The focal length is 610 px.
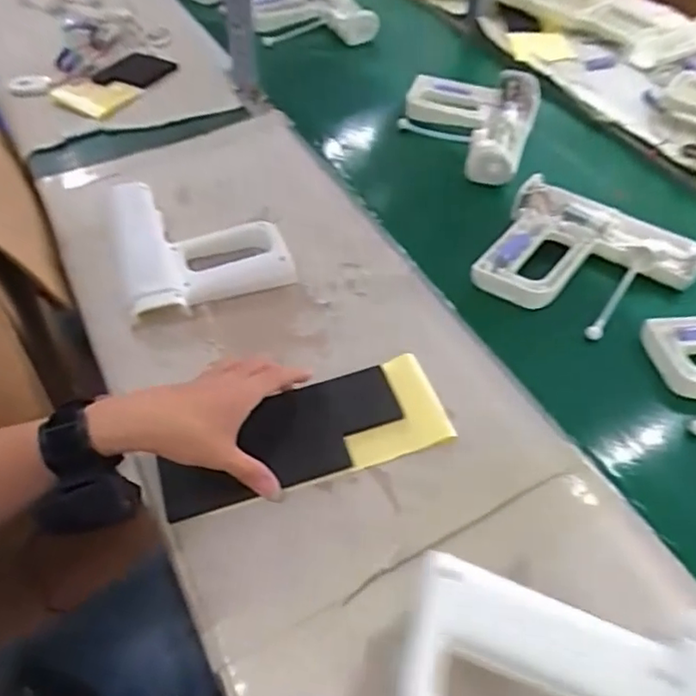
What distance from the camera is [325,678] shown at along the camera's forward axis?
41.6cm

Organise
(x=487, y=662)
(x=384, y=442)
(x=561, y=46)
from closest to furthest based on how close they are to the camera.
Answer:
(x=487, y=662)
(x=384, y=442)
(x=561, y=46)

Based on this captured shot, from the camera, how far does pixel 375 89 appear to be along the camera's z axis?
105.3 cm

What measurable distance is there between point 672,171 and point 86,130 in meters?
0.804

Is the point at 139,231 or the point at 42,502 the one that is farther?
the point at 139,231

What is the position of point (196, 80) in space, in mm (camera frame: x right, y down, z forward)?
(-229, -405, 929)

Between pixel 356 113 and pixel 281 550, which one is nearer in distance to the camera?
pixel 281 550

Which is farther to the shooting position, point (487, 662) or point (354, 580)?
point (354, 580)

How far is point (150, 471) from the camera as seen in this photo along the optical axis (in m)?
0.540

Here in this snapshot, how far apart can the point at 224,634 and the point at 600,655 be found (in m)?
0.269

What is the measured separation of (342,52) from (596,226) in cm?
58.4

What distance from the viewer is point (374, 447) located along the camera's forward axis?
534 millimetres

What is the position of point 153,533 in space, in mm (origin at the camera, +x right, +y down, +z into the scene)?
(-241, 231, 748)

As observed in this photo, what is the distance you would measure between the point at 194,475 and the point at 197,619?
0.361 feet

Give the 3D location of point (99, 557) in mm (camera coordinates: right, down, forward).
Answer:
(-301, 254, 729)

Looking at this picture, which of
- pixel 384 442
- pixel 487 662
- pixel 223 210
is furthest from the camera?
pixel 223 210

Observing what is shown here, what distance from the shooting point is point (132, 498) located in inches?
17.03

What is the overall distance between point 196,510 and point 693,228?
684mm

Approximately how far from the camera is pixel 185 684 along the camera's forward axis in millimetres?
565

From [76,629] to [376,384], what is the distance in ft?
1.222

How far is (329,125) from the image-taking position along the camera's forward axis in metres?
1.154

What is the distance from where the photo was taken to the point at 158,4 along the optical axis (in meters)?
1.074

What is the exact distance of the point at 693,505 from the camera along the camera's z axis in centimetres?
58.9
